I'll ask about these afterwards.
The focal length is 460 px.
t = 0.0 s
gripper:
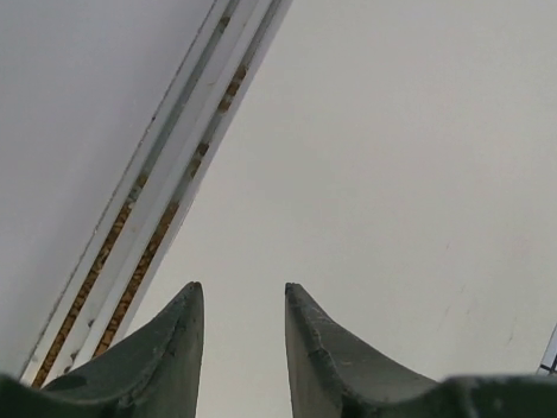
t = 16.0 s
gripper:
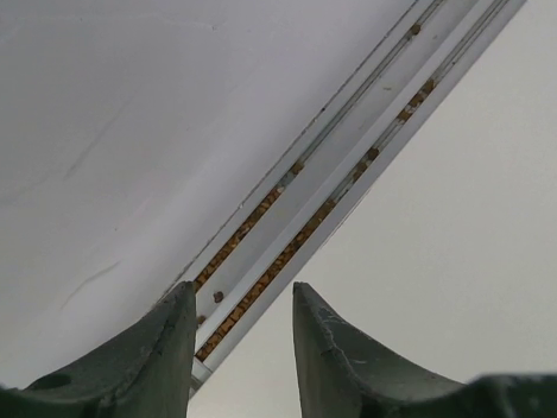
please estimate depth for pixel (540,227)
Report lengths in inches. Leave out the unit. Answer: 13.1
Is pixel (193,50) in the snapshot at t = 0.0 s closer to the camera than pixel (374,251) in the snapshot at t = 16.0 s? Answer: no
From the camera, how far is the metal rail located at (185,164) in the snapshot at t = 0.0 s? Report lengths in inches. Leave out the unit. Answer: 14.1
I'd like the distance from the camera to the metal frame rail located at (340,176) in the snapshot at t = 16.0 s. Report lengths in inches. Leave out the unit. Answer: 14.2
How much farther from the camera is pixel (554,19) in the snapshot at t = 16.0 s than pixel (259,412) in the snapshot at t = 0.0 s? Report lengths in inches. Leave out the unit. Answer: 1.9
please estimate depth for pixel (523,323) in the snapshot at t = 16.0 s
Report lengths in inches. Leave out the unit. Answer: 12.7
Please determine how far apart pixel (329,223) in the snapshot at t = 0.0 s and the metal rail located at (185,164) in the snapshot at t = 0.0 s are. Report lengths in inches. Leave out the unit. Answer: 4.7
